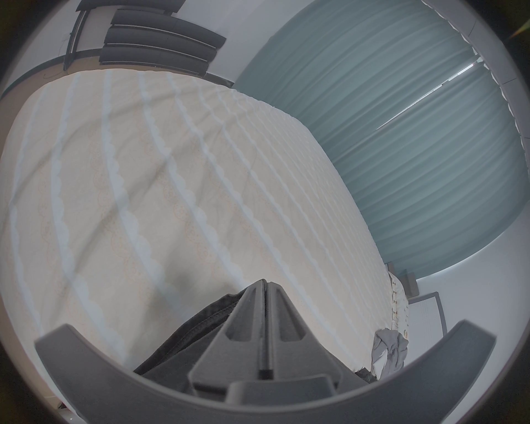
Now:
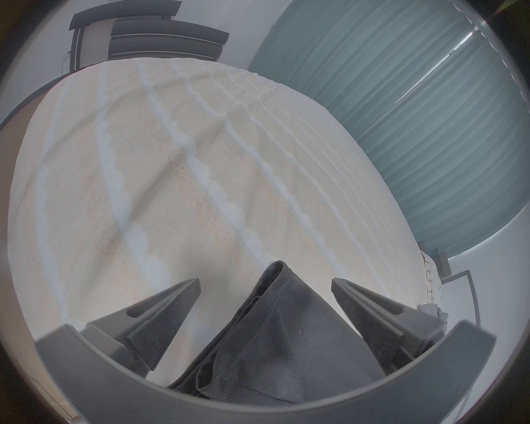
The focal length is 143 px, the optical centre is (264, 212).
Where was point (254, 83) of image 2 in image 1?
[227, 101]
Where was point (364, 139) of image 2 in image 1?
[343, 160]
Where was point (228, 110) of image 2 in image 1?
[179, 142]
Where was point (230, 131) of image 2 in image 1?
[171, 171]
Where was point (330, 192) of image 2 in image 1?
[277, 232]
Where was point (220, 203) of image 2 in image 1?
[145, 258]
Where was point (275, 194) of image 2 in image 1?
[204, 245]
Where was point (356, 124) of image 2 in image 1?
[337, 145]
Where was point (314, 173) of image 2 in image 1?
[261, 213]
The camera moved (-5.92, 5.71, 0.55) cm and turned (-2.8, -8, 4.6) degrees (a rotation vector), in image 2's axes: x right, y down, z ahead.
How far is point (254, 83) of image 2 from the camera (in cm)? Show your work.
Same point in image 1: (227, 101)
Lens distortion: too large to triangulate
Depth ≈ 35.5 cm
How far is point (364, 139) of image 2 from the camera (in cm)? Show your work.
Same point in image 1: (343, 160)
Lens distortion: too large to triangulate
Depth ≈ 107.1 cm
